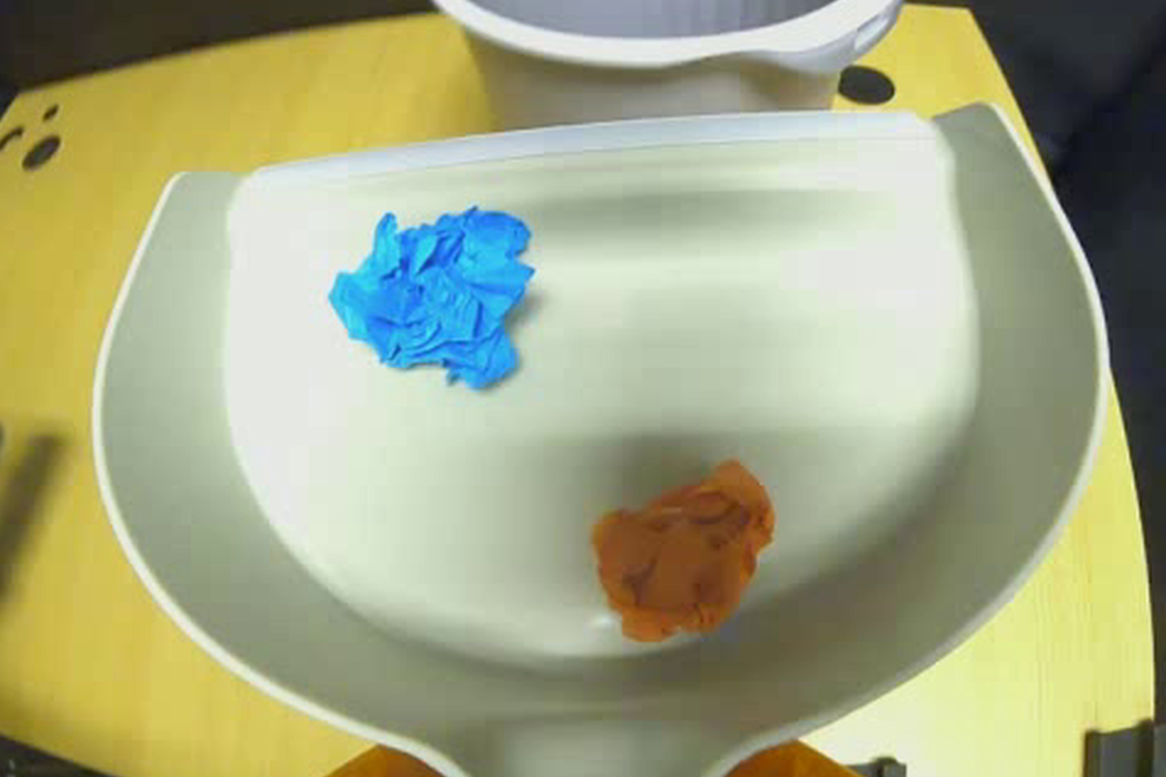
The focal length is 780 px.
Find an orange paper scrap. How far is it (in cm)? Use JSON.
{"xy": [674, 552], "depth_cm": 14.5}
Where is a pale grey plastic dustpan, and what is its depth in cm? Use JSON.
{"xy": [807, 307], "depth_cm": 16.6}
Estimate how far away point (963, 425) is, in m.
0.15
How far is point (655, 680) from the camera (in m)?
0.13
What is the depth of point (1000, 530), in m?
0.12
